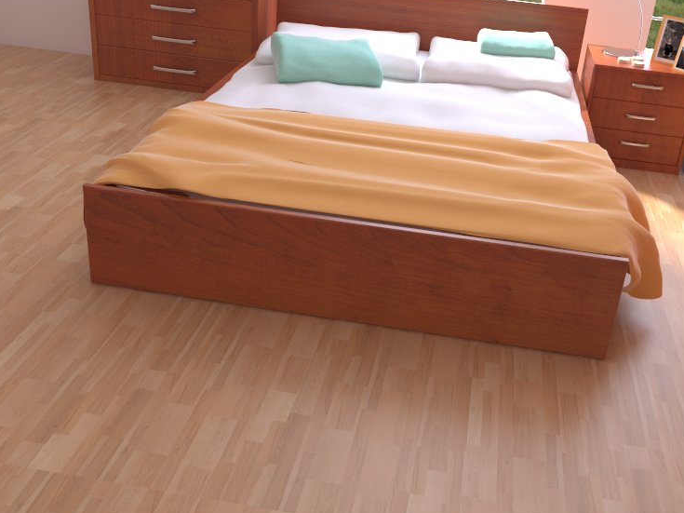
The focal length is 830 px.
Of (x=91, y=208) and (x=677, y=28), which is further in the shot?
(x=677, y=28)

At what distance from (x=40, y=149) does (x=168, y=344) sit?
146 centimetres

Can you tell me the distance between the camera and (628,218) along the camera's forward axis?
219 cm

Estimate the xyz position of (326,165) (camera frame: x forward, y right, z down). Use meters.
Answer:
(2.39, -0.05, -0.26)

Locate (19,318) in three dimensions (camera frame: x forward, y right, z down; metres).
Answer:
(2.18, -0.83, 0.16)

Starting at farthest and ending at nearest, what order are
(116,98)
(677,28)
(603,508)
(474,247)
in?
(116,98), (677,28), (474,247), (603,508)

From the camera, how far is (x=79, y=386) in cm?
194

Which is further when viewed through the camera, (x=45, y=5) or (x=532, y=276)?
(x=45, y=5)

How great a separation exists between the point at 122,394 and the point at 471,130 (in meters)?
1.45

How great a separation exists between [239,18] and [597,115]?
166 centimetres

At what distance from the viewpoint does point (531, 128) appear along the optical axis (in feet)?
9.44

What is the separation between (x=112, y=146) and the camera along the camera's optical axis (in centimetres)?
329

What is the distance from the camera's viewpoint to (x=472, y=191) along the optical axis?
7.50ft

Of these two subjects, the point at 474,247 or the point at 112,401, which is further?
the point at 474,247

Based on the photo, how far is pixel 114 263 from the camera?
7.57ft

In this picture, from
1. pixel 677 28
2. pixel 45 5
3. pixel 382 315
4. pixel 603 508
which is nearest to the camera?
pixel 603 508

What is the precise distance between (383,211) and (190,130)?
29.2 inches

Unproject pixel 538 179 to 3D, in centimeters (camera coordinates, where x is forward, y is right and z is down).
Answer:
(233, 56, -22)

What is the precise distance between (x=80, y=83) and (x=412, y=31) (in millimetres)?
1600

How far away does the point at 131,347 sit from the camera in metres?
2.09

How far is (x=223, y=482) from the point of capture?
1.69m

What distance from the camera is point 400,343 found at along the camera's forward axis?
217 centimetres

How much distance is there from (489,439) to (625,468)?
0.99 feet
